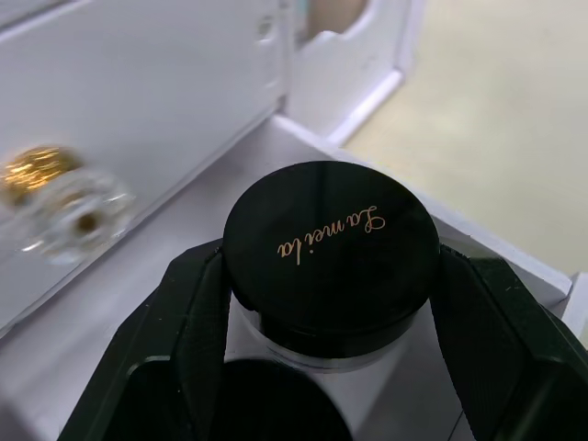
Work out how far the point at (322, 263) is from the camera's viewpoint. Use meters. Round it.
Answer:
Roughly 0.08 meters
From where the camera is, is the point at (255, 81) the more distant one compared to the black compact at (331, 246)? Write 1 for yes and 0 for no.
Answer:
1
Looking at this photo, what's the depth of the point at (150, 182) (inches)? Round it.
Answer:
Roughly 4 inches
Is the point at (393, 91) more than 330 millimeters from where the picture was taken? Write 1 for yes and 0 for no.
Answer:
0
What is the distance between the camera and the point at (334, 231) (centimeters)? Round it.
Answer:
Roughly 8 centimeters
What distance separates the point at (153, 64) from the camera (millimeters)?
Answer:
Roughly 79 millimeters
